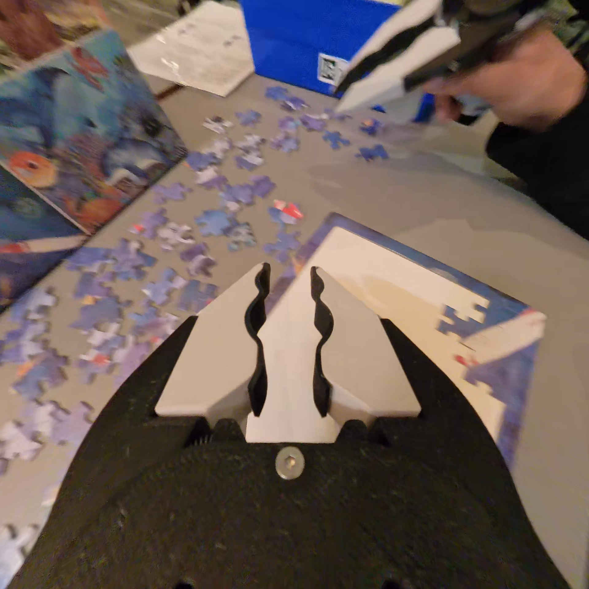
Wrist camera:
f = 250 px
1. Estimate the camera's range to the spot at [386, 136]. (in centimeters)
32.9 centimeters.
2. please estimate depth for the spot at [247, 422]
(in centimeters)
17.4 centimeters.
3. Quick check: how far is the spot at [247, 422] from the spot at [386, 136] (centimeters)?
37.1 centimeters.
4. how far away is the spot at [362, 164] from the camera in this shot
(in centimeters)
30.4 centimeters.
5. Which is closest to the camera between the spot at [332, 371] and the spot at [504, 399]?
The spot at [332, 371].
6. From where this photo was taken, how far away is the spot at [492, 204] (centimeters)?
27.6 centimeters.
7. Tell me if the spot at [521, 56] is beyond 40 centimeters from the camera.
No.
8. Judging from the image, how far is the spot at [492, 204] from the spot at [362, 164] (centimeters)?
15.2 centimeters.
